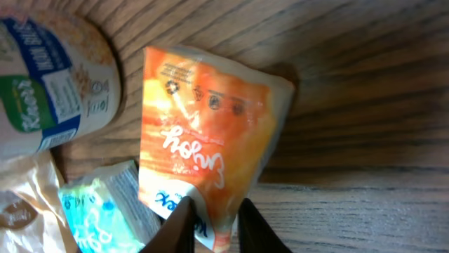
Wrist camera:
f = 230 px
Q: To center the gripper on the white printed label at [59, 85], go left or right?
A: Left
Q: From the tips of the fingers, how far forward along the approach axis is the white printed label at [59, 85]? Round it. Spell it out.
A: Two centimetres
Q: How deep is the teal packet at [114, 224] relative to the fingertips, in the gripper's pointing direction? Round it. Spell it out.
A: Two centimetres
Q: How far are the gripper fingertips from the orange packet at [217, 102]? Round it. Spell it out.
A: Five centimetres
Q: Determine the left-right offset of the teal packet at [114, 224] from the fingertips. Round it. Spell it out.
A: Six centimetres to the left
